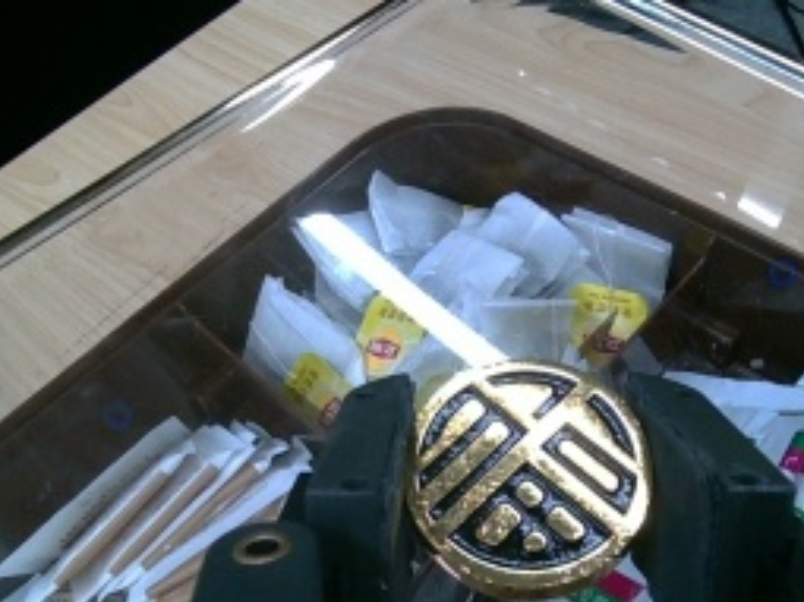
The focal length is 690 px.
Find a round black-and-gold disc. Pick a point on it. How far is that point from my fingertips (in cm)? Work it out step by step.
Where the fingertips would meet: pixel (513, 418), depth ≈ 11.2 cm
Round black-and-gold disc: pixel (531, 471), depth ≈ 9.1 cm
Ahead = object depth − fingertip depth = 9.1 − 11.2 = -2.1 cm
Right of the fingertips ≈ 0.1 cm
Down from the fingertips ≈ 0.6 cm
Total distance = √(ahead² + right² + down²) = √((-2.1)² + 0.1² + 0.6²) = 2.2 cm
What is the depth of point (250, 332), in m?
0.24
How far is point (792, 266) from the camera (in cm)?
19.9
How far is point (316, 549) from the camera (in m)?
0.07
